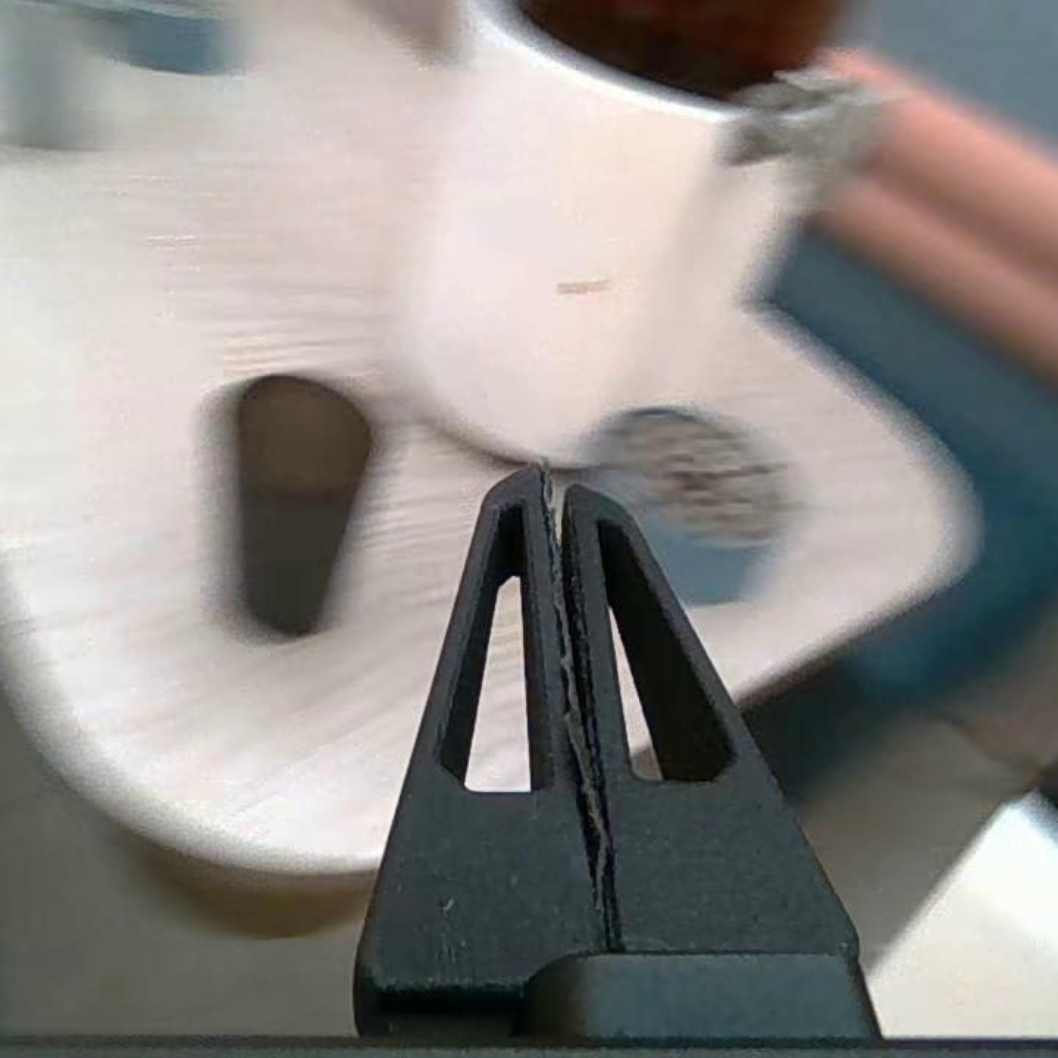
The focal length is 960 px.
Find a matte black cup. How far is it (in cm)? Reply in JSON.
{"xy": [304, 431], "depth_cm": 45.7}
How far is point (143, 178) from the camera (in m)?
0.78
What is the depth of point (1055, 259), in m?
1.18
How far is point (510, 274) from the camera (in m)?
0.53
